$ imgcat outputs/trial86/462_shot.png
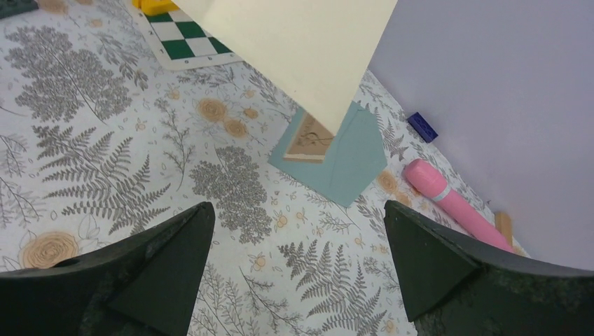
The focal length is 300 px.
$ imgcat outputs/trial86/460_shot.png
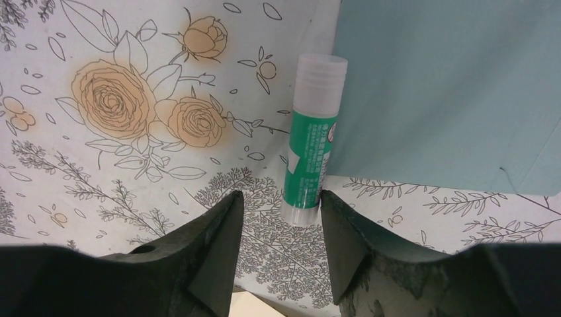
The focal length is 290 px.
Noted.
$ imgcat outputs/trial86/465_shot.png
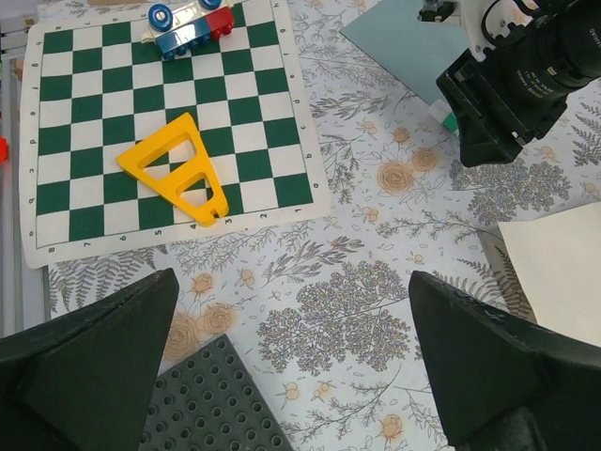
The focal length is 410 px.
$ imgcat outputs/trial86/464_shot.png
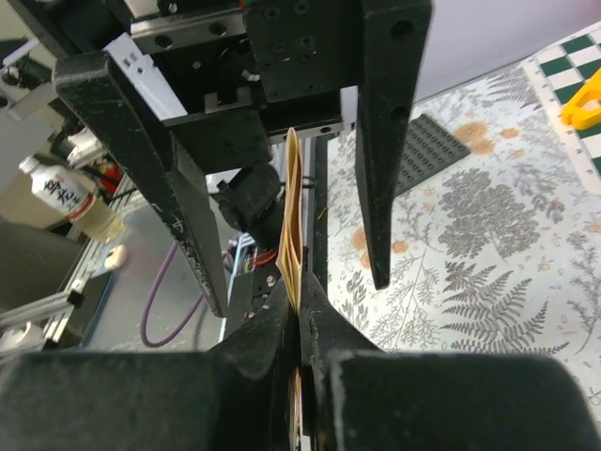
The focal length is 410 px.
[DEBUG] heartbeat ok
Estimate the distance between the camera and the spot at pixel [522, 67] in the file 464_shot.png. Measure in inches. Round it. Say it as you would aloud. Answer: twenty-four inches
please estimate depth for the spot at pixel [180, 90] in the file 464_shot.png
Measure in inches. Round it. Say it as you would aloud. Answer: seven inches
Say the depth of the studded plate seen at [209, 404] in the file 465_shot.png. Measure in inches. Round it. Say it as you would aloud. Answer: fourteen inches
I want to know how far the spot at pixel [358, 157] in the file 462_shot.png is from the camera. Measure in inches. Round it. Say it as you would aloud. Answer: nineteen inches
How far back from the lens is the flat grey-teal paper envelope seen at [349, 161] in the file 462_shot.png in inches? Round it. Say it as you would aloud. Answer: nineteen inches
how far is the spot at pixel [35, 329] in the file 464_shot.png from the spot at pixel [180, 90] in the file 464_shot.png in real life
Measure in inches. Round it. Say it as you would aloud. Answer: thirty-two inches
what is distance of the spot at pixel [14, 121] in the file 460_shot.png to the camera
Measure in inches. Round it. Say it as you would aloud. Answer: six inches
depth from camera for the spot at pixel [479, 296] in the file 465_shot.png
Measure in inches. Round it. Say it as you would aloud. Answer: sixteen inches
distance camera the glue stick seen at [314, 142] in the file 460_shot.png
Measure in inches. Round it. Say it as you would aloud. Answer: five inches
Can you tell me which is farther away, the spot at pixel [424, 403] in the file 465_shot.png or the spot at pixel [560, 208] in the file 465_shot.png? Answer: the spot at pixel [560, 208] in the file 465_shot.png
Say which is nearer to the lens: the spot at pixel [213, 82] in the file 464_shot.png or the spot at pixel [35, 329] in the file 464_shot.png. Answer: the spot at pixel [213, 82] in the file 464_shot.png
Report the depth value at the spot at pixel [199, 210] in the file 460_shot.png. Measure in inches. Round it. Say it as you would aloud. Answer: seven inches
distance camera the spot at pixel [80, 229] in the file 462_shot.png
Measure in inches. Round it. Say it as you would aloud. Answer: eleven inches
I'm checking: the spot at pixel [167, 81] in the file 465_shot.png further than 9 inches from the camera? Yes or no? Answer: yes
